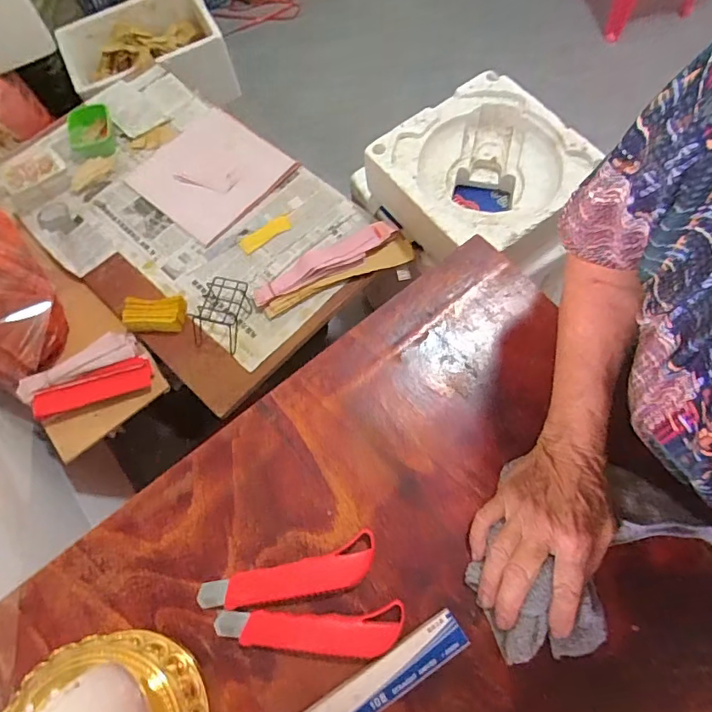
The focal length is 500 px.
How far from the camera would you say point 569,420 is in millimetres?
407

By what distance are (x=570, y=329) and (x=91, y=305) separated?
2.824ft

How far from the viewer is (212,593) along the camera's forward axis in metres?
0.415

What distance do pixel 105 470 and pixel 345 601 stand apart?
831mm

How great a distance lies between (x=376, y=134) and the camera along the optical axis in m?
2.198

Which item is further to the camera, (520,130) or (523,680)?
(520,130)

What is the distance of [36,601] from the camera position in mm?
421

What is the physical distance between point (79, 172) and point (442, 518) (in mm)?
1029

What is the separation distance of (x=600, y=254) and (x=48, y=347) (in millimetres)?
874

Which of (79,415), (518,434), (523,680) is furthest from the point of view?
(79,415)

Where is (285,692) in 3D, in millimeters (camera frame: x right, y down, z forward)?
(-57, 270, 396)

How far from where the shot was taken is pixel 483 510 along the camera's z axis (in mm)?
413

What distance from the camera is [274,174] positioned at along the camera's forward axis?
39.77 inches

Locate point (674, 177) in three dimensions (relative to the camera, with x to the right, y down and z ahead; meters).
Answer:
(0.156, -0.088, 0.243)

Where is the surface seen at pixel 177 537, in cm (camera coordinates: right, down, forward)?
(-15.7, 16.0, 43.6)

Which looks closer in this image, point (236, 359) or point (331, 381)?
point (331, 381)

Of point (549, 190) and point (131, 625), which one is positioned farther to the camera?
point (549, 190)

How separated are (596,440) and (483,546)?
12.6cm

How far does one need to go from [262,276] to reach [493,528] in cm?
65.3

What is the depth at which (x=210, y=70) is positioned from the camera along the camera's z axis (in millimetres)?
1435

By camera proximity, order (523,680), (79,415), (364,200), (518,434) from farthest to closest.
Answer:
(364,200) > (79,415) > (518,434) > (523,680)

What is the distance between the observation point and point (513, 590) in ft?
1.247

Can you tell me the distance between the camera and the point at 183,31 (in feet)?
4.700
